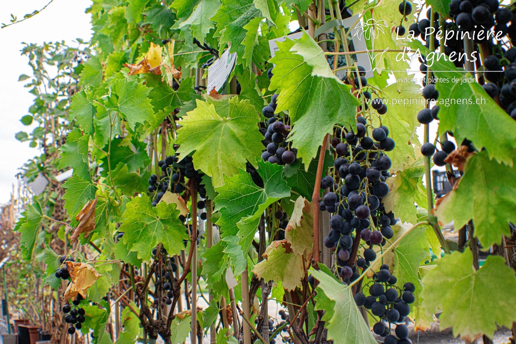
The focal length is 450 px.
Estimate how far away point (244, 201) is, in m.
0.550
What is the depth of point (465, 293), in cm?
36.0
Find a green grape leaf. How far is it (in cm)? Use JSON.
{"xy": [309, 94], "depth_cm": 45.2}
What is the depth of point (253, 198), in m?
0.552
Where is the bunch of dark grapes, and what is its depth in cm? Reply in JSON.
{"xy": [358, 196], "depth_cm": 43.6}
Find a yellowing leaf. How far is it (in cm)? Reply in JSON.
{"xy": [301, 227], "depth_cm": 51.5}
